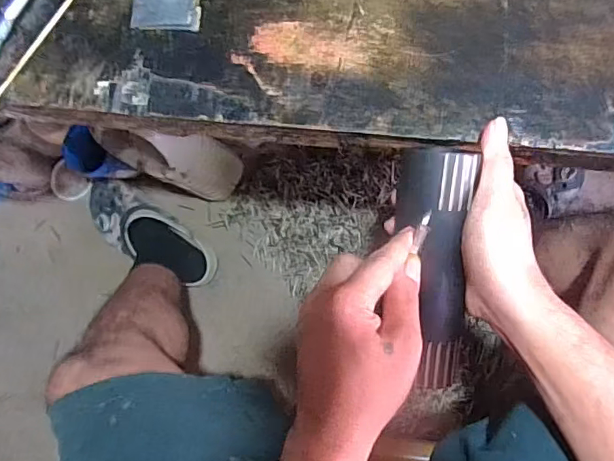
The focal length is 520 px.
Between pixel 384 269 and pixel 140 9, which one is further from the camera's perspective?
pixel 140 9

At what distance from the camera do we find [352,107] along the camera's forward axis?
39.4 centimetres

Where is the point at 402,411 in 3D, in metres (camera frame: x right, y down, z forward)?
(0.152, 0.288, 0.799)

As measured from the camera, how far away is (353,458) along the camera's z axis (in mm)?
286

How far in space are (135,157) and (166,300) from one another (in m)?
0.228

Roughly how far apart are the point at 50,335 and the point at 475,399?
2.605 ft

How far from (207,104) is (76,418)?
12.02 inches

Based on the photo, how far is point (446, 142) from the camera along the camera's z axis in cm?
37.9

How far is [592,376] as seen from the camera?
0.306m

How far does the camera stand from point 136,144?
77.9 centimetres

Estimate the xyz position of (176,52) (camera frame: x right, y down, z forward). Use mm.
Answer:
(-103, -142, 433)

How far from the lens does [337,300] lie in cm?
29.7

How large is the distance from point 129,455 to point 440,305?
0.298 m

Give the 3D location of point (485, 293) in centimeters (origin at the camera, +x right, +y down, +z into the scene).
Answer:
(12.4, 4.4, 34.6)

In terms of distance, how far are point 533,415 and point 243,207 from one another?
66.9 centimetres

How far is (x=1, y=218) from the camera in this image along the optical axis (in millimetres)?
1064

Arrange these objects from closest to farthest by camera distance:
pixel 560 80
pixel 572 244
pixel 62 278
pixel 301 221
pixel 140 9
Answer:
pixel 560 80, pixel 140 9, pixel 572 244, pixel 301 221, pixel 62 278

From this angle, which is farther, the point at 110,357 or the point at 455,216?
the point at 110,357

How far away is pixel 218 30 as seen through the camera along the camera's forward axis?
0.429 metres

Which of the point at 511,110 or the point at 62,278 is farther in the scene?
the point at 62,278

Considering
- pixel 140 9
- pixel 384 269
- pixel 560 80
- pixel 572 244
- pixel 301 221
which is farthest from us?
pixel 301 221

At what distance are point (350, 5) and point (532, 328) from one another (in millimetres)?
278

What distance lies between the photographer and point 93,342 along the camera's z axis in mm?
561
